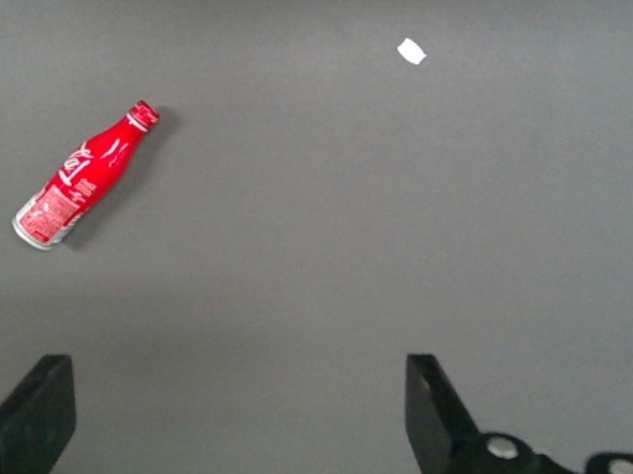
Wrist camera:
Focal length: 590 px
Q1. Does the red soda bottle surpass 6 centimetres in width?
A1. No.

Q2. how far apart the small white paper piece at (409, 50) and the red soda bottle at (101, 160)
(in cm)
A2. About 31.8 centimetres.

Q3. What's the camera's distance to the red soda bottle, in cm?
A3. About 54.5 centimetres.

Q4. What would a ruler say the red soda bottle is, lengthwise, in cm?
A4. About 17.9 centimetres.

